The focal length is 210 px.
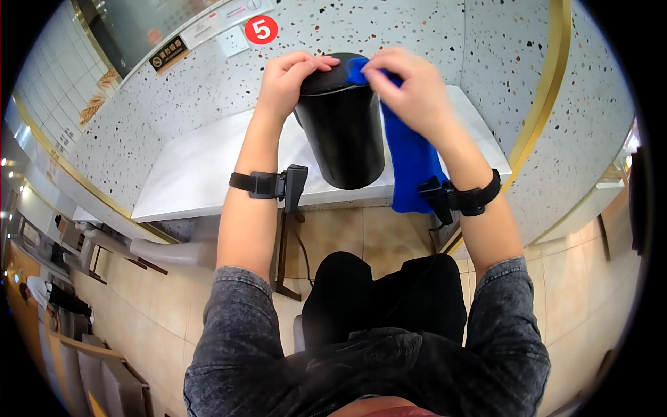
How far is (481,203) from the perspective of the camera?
8.23 inches

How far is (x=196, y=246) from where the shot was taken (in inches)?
20.41

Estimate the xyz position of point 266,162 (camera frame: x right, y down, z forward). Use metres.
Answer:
(-0.073, -0.056, 0.275)

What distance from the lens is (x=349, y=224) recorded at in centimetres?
127.5

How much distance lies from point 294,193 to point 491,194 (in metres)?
0.27

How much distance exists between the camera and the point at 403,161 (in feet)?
1.01

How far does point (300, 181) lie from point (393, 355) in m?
0.37

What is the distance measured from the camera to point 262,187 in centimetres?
27.6

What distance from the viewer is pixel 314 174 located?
0.47m

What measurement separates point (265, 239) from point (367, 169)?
23.2 cm

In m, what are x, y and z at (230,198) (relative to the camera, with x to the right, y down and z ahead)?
(-0.125, -0.008, 0.278)

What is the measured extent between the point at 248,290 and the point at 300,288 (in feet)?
3.41

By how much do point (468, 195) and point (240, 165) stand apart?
300 mm

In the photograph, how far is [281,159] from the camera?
19.04 inches

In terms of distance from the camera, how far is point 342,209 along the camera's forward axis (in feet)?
4.37

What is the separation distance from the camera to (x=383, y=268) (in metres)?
1.08

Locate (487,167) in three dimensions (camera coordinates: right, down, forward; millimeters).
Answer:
(206, -46, 202)
